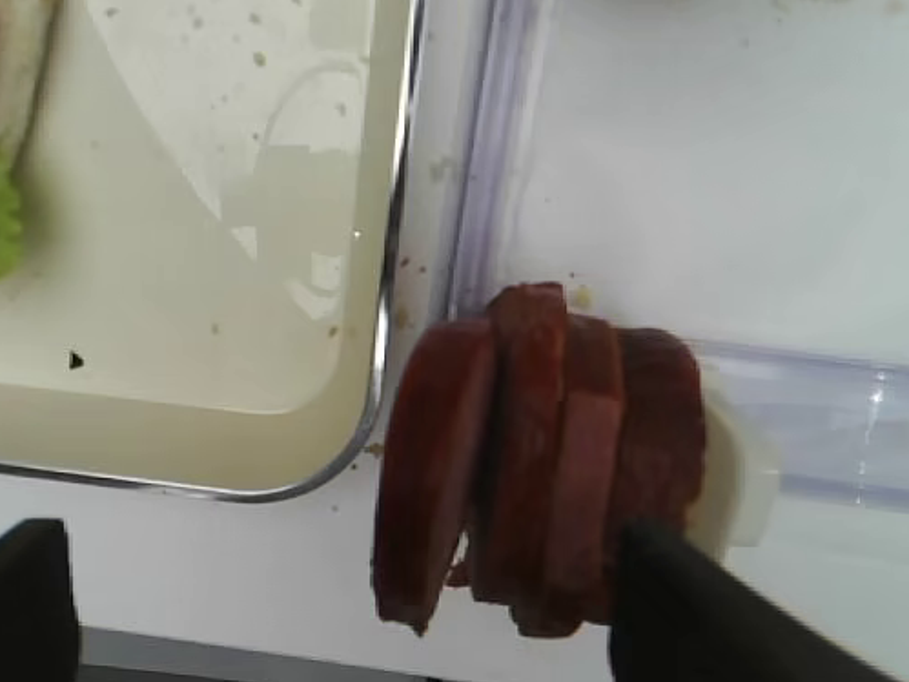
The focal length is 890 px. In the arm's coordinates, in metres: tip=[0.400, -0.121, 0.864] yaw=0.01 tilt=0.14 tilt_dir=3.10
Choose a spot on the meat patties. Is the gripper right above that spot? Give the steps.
Meat patties: at (543, 464)
Spot straight below the gripper: (359, 520)
Gap right in the picture: about 0.028 m
Gap up in the picture: about 0.003 m
Picture right, in the arm's axes = (cos(yaw), sin(yaw)) = (cos(0.01), sin(0.01)) = (1.000, 0.010)
Picture up, in the arm's axes = (-sin(yaw), cos(yaw)) = (-0.010, 1.000)
Move = gap right * picture right + gap up * picture up = 0.028 * (1.000, 0.010) + 0.003 * (-0.010, 1.000) = (0.028, 0.003) m
New position = tip + move = (0.400, -0.121) + (0.028, 0.003) = (0.428, -0.118) m
Distance to move = sqrt(0.028^2 + 0.003^2) = 0.028 m
Lined up (within 0.02 m)? 0.028 >= 0.02, so no
